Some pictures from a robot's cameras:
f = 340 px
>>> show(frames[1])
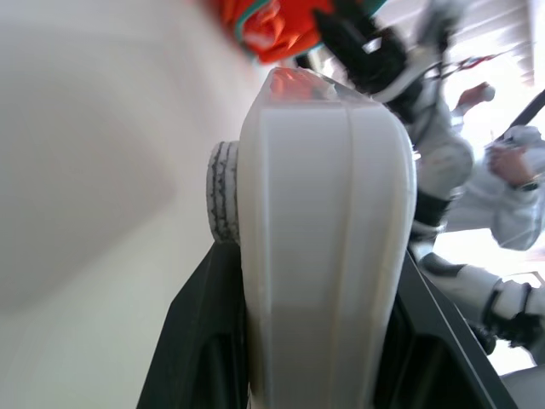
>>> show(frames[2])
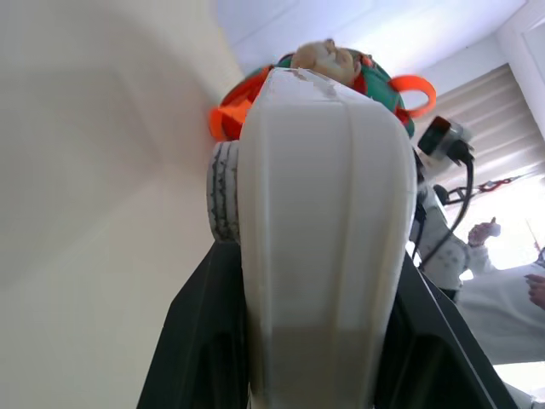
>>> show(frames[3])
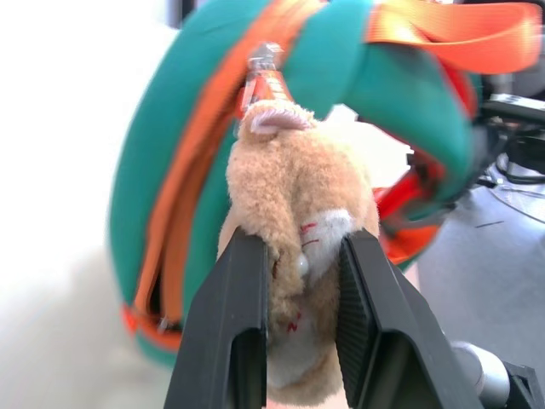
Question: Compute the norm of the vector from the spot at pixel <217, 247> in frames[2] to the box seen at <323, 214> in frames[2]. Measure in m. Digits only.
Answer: 0.031

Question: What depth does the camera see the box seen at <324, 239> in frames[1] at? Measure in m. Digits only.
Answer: 0.054

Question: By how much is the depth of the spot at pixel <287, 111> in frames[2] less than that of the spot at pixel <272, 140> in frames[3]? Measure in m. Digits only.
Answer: 0.022

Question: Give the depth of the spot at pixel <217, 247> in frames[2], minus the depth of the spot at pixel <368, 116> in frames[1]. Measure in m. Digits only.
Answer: 0.024

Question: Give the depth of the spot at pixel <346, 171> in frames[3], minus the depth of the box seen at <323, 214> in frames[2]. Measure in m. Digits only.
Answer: 0.024

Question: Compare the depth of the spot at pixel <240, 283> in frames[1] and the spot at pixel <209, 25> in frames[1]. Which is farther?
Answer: spot at pixel <209, 25> in frames[1]

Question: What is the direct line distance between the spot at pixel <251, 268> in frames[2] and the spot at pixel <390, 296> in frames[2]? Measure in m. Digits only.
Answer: 0.025

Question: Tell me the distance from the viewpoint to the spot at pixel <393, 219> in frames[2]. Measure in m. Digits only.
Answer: 0.057

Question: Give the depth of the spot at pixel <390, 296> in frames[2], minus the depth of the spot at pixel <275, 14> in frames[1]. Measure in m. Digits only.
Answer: -0.304

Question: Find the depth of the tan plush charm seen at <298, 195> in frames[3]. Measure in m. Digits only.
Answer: 0.080

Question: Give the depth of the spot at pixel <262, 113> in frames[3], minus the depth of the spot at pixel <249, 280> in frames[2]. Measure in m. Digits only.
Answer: 0.020

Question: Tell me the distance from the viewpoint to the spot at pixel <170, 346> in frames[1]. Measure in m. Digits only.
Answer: 0.054

